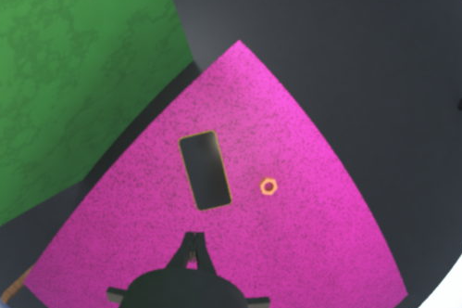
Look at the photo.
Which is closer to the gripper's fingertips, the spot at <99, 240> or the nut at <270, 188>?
nut at <270, 188>
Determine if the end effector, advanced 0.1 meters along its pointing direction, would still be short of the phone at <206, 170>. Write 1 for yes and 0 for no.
1
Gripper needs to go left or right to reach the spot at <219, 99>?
right
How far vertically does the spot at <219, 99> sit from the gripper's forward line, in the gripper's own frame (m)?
0.135 up
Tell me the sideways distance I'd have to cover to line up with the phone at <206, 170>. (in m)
0.004 right
